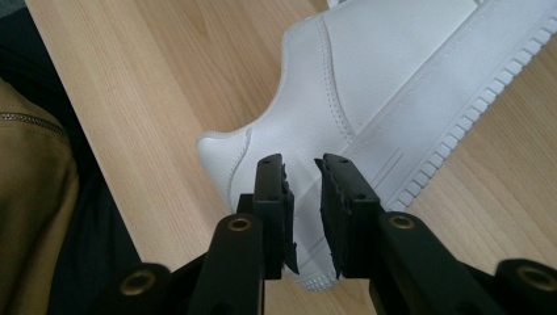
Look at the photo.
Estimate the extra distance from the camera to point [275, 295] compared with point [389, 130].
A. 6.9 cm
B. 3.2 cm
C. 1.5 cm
A.
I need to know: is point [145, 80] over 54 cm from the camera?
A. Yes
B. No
B.
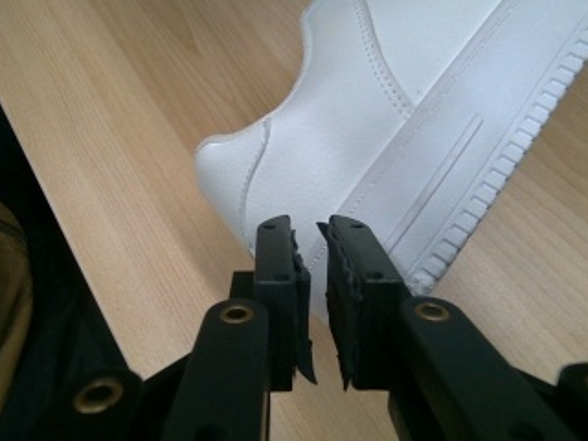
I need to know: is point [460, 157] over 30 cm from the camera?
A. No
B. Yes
A.
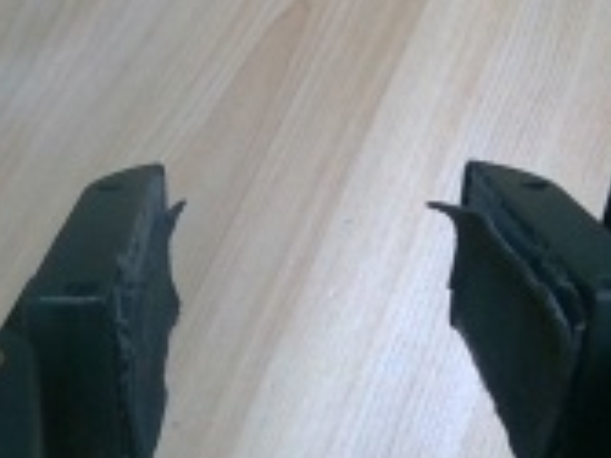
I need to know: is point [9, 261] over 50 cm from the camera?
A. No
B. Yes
A.
